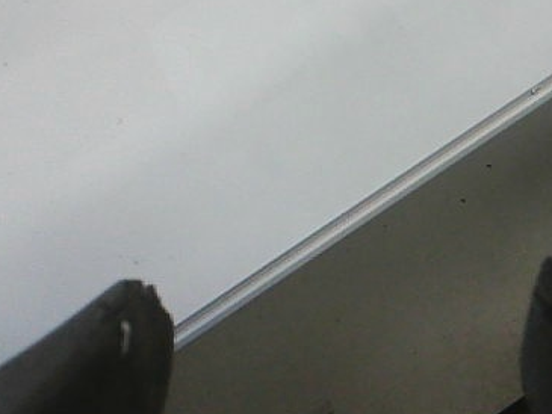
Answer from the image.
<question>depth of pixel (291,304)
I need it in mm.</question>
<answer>1115 millimeters from the camera.</answer>
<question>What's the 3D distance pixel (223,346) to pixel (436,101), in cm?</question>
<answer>Estimated: 77.0 centimeters.</answer>
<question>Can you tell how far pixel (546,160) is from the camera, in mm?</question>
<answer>I'd say 1106 millimeters.</answer>
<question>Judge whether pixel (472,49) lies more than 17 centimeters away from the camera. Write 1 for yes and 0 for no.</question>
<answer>1</answer>
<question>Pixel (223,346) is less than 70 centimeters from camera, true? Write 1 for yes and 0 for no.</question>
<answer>0</answer>
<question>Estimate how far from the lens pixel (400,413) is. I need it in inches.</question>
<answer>The depth is 41.9 inches.</answer>
